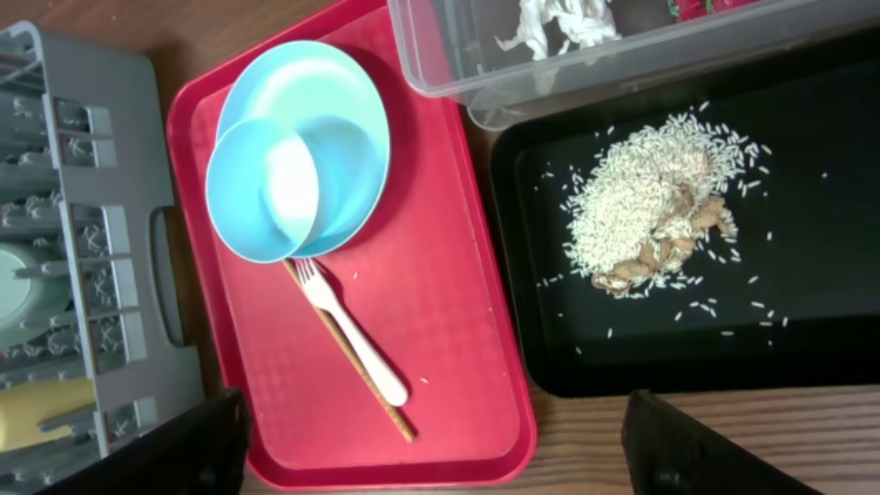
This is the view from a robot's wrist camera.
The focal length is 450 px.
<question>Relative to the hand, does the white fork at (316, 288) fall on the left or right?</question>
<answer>left</answer>
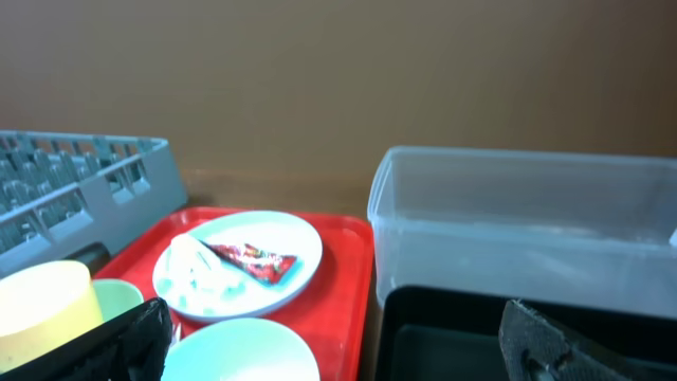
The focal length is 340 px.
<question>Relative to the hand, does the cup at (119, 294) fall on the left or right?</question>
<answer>left</answer>
